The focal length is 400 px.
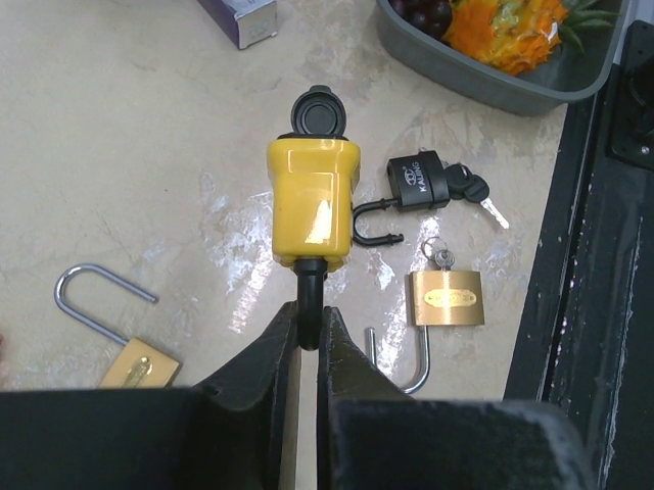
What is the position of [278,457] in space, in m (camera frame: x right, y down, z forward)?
(-0.010, 0.038, 0.072)

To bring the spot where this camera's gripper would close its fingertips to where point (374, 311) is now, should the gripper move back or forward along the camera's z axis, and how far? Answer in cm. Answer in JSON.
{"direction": "forward", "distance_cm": 21.8}

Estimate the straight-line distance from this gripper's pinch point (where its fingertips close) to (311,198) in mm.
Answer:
52

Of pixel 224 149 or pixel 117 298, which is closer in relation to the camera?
pixel 117 298

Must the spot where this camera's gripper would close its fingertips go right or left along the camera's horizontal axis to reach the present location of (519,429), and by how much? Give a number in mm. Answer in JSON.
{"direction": "right", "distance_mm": 23}

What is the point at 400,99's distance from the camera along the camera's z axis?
42.6 cm

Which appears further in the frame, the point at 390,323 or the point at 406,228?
the point at 406,228

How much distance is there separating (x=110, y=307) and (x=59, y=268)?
5.6 cm

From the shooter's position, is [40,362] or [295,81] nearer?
[40,362]

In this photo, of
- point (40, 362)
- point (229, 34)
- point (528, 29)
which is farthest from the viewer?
point (229, 34)

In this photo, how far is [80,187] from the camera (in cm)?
35.8

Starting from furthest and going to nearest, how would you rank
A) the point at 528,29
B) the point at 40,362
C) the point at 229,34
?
the point at 229,34 > the point at 528,29 > the point at 40,362

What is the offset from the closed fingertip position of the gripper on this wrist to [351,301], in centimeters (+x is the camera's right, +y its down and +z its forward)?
(2.4, 2.4, 21.7)

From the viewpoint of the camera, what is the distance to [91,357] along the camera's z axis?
32.5 cm

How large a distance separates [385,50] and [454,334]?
1.025 ft

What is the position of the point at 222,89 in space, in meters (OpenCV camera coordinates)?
(-0.112, -0.161, 0.401)

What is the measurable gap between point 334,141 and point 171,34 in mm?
389

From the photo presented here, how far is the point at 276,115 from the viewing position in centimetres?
40.2

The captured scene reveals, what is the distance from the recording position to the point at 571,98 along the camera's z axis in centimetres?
37.9

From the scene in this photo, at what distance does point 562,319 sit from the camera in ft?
1.275

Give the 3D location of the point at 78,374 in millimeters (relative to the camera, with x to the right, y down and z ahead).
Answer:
(-208, 103, 321)

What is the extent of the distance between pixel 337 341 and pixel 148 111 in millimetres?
368

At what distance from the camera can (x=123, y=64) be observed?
0.393 m

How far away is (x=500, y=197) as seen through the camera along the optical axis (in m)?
0.414

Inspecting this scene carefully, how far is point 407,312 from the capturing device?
1.215ft

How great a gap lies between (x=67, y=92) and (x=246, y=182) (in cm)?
19.3

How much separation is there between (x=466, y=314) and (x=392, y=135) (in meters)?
0.195
